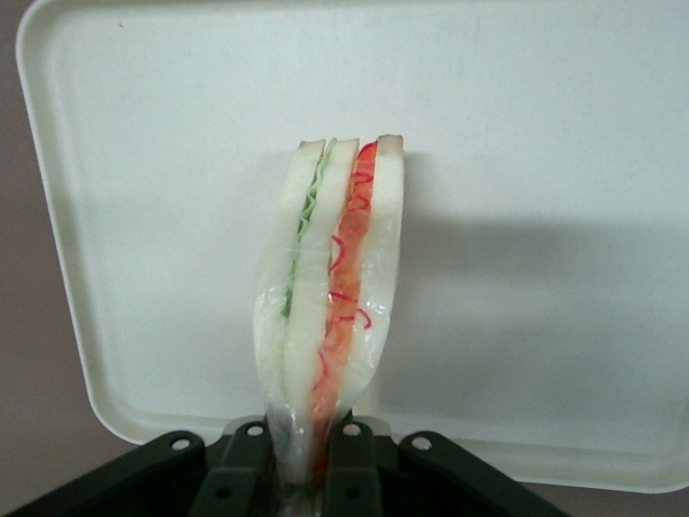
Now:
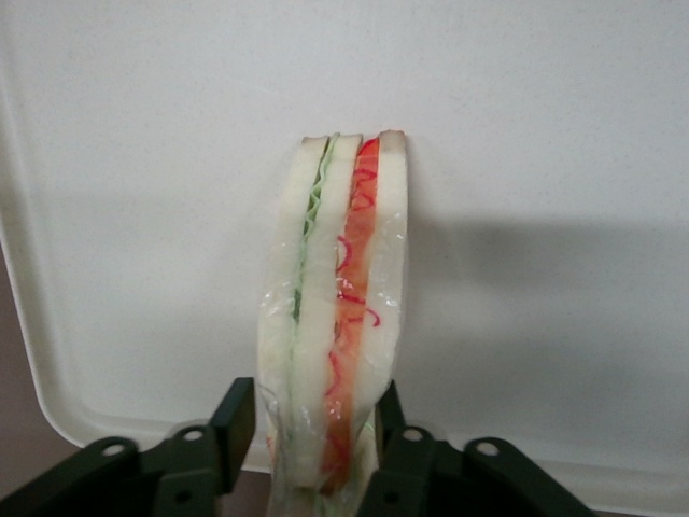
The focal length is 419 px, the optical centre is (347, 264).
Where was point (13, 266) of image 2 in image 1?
[67, 280]
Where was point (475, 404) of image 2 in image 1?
[478, 396]
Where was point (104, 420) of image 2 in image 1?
[146, 416]
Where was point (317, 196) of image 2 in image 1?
moved
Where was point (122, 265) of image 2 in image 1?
[164, 278]
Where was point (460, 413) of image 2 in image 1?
[465, 404]
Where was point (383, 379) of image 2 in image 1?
moved
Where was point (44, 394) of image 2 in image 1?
[93, 393]
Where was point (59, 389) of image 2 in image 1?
[106, 389]
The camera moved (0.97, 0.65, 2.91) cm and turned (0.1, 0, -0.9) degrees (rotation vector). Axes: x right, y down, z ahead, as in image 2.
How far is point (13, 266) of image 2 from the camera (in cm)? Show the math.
In image 1: (67, 280)
Lens distortion: small
Corrected for the turn = (67, 280) rotated by (-0.1, 0, 0.9) degrees = (67, 276)
Disparity in x = 67 - 13 = 54 px
Pixels from centre = 67 - 347 = -280 px
Depth = (focal length * move right - pixels from centre * move ahead) / disparity = (419 * 0.97 - (-280) * 2.91) / 54 = (406.43 - (-814.8)) / 54 = 1221.23 / 54 = 22.6 cm
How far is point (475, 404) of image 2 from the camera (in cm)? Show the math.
In image 1: (478, 396)
Lens distortion: small
Corrected for the turn = (478, 396) rotated by (-0.1, 0, 0.9) degrees = (476, 399)
Disparity in y = 399 - 404 = -5 px, too small to triangulate
Depth by eye: about 21.9 cm
